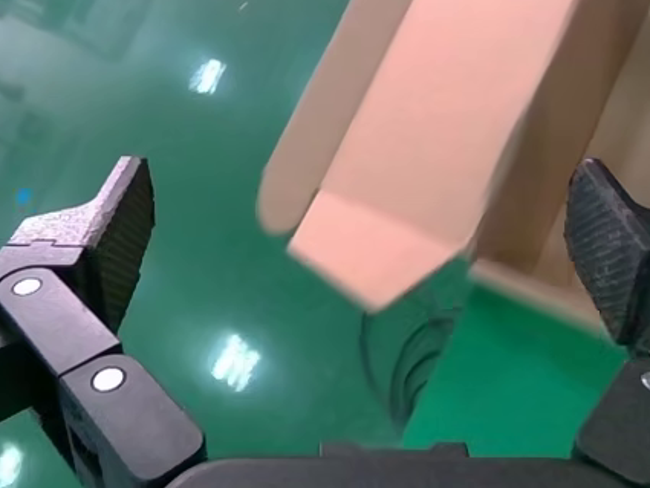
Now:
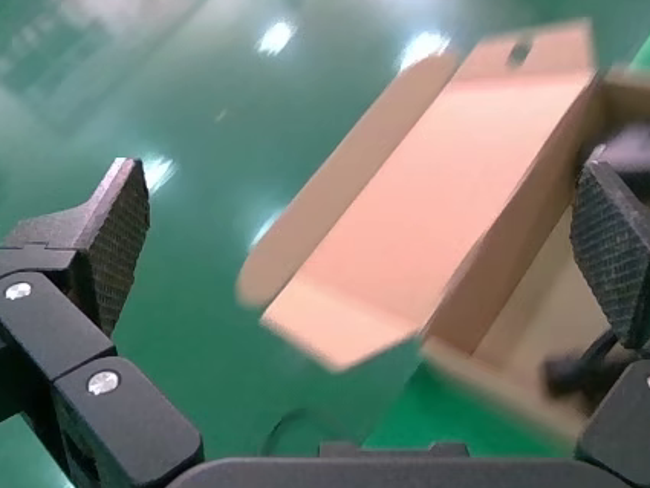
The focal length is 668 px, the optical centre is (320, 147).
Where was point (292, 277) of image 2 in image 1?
[315, 196]
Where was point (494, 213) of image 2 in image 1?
[537, 72]
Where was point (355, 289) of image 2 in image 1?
[386, 198]
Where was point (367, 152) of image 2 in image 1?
[377, 22]
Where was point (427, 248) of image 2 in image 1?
[461, 133]
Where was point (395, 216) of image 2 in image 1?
[419, 96]
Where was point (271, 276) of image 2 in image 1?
[290, 200]
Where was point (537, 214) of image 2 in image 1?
[595, 60]
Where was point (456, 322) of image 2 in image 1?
[509, 224]
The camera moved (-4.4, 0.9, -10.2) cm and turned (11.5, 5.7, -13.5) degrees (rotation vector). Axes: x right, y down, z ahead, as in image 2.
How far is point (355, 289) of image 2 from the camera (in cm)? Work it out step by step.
In image 1: (386, 198)
Lens distortion: small
With the camera's turn undone = (386, 198) rotated by (-11.5, -5.7, 13.5) degrees = (291, 342)
Shift in x = 291 - 355 = -64 px
Pixels from centre = 291 - 320 = -29 px
Depth = (focal length · move right - pixels from centre · move ahead) / shift = (668 · (-4.4) - (-29) · (-10.2)) / (-64) = (-2939.2 - 295.8) / (-64) = -3235 / (-64) = 50.5 cm
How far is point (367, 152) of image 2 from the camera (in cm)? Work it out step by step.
In image 1: (377, 22)
Lens distortion: small
With the camera's turn undone = (377, 22) rotated by (-11.5, -5.7, 13.5) degrees = (322, 165)
Shift in x = 322 - 367 = -45 px
Pixels from centre = 322 - 320 = 2 px
Depth = (focal length · move right - pixels from centre · move ahead) / shift = (668 · (-4.4) - 2 · (-10.2)) / (-45) = (-2939.2 - (-20.4)) / (-45) = -2918.8 / (-45) = 64.9 cm
